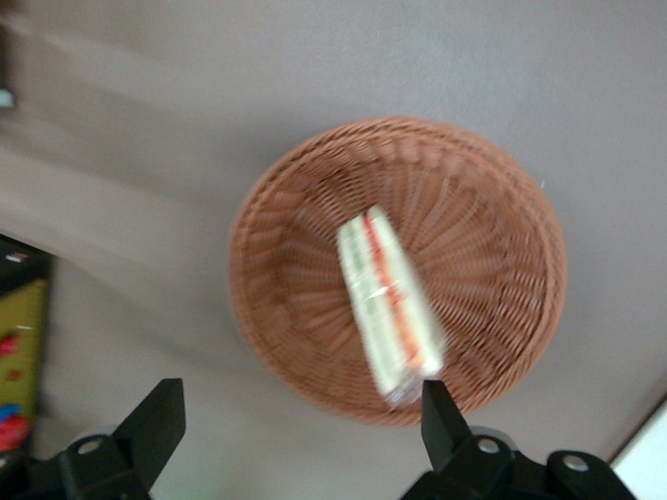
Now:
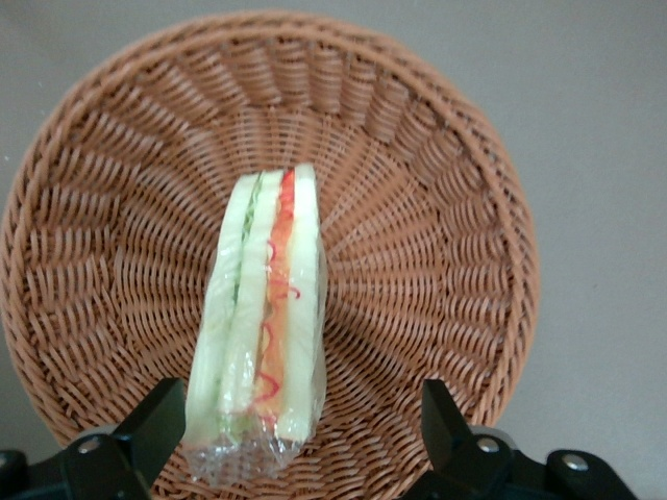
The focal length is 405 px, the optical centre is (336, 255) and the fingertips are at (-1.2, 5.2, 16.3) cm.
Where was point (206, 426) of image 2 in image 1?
[391, 380]
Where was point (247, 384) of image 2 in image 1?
[402, 356]
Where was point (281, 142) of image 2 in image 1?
[351, 194]
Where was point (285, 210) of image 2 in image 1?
[374, 244]
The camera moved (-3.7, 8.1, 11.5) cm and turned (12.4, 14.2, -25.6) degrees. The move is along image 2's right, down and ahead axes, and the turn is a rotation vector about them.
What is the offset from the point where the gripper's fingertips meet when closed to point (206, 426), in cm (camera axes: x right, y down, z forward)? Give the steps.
In image 1: (391, 380)
Lens distortion: small
With the camera's turn undone = (391, 380) rotated by (-12.4, -14.2, 25.6) degrees = (206, 475)
Parallax in y = 475 - 426 = 49 px
Pixels from centre = 475 - 255 = 220 px
Depth = (focal length * move down - pixels from centre * move ahead) / parallax = (405 * 8.1 - 220 * 11.5) / 49 = (3280.5 - 2530) / 49 = 750.5 / 49 = 15.3 cm
Right of the camera = (x - centre x) * depth / focal length = (206 - 336) * 15.3 / 405 = -4.9 cm
Down from the camera = (y - centre y) * depth / focal length = (426 - 255) * 15.3 / 405 = 6.5 cm
Offset = (right, down, depth) - fingertips = (-4.9, 6.5, 15.3) - (-1.2, 5.2, 16.3) = (-3.7, 1.3, -1.0) cm
Would closing now pinch that exact spot? maybe
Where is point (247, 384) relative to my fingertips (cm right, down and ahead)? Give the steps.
In image 1: (402, 356)
Lens distortion: small
With the camera's turn undone = (402, 356) rotated by (-12.4, -14.2, 25.6) degrees = (230, 452)
Parallax in y = 452 - 384 = 68 px
Pixels from centre = 452 - 255 = 197 px
Depth = (focal length * move down - pixels from centre * move ahead) / parallax = (405 * 8.1 - 197 * 11.5) / 68 = (3280.5 - 2265.5) / 68 = 1015 / 68 = 14.9 cm
Right of the camera = (x - centre x) * depth / focal length = (247 - 336) * 14.9 / 405 = -3.3 cm
Down from the camera = (y - centre y) * depth / focal length = (384 - 255) * 14.9 / 405 = 4.7 cm
Offset = (right, down, depth) - fingertips = (-3.3, 4.7, 14.9) - (-1.2, 5.2, 16.3) = (-2.1, -0.5, -1.4) cm
Would closing now pinch that exact spot? maybe
